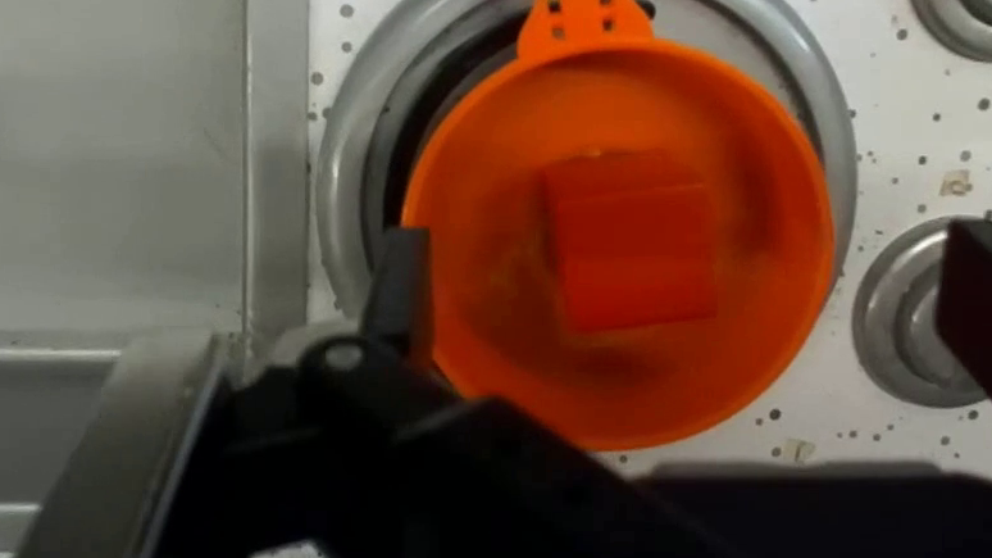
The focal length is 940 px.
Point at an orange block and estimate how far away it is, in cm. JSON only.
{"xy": [632, 244], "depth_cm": 19.0}
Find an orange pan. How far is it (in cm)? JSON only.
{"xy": [660, 394], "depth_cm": 20.6}
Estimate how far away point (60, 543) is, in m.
0.084
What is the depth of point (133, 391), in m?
0.104
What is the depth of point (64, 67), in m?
0.293
